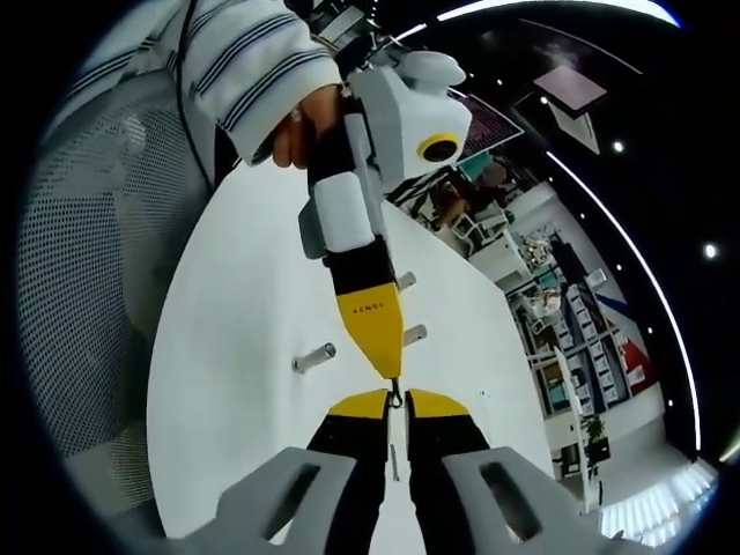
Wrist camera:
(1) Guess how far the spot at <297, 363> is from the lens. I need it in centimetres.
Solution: 23.4 cm.
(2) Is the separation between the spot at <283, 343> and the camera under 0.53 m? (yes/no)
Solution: yes
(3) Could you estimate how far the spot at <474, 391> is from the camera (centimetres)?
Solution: About 46.8 cm.
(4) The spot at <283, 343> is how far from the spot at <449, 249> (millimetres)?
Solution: It comes to 663 mm.
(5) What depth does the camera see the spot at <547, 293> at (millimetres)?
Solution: Looks like 3335 mm.
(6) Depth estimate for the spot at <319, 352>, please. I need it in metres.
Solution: Approximately 0.208 m.
